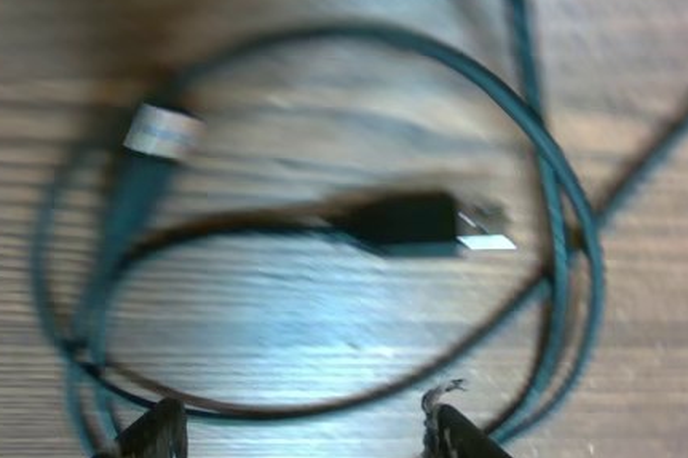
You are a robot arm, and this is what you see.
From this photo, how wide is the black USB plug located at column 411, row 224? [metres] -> 0.019 metres
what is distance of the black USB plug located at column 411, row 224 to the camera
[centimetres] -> 14.8 centimetres
